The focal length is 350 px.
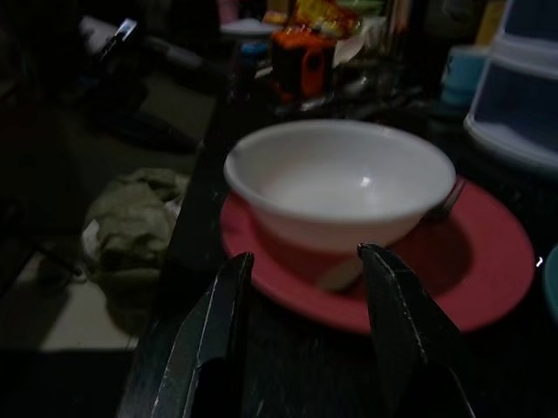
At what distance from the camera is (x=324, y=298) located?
0.634 ft

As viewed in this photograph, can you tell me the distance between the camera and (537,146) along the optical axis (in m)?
0.38

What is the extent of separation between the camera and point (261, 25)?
3.305 ft

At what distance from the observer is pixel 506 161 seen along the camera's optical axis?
385 mm

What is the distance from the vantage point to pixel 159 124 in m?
0.23

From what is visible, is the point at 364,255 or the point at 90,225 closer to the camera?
the point at 364,255

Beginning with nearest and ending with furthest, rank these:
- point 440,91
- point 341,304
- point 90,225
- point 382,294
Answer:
1. point 382,294
2. point 341,304
3. point 440,91
4. point 90,225

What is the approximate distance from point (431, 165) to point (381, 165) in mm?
46

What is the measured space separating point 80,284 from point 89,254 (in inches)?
13.04

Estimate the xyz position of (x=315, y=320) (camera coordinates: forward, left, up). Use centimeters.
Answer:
(18.3, -1.8, -6.1)

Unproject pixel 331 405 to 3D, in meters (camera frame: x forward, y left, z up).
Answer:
(0.157, -0.023, -0.091)

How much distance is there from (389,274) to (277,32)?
567mm

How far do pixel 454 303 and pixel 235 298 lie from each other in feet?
0.54

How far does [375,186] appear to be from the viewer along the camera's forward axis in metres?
0.29

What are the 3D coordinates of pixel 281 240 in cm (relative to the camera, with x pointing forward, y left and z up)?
(23.5, 0.0, -2.5)

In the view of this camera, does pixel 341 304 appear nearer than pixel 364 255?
No

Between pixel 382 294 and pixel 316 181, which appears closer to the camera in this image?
pixel 382 294

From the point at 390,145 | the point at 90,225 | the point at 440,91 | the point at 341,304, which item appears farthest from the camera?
the point at 90,225

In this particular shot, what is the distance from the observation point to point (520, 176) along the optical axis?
0.36m

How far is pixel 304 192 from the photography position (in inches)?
11.65

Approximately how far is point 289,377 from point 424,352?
0.384 feet

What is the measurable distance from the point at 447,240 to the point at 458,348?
8.07 inches

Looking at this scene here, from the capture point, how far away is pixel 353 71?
62.2 cm
